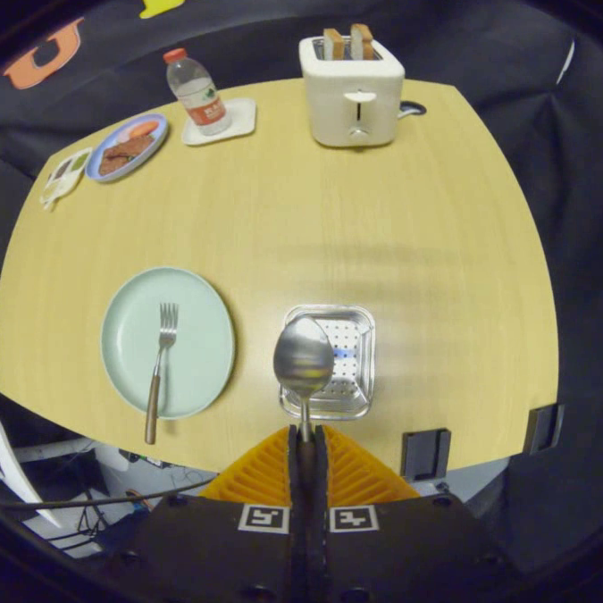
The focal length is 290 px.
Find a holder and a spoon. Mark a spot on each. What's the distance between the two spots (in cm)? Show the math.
Holder: pixel (350, 355), depth ≈ 30.8 cm
Spoon: pixel (304, 362), depth ≈ 16.4 cm
Difference across the image ≈ 5.2 cm
Depth difference = 30.8 − 16.4 = 14.4 cm
Distance = √(difference across the image² + depth difference²) = √(5.2² + 14.4²) = 15.3 cm
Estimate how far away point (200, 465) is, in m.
0.285
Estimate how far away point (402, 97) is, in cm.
39.7
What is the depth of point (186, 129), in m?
0.404
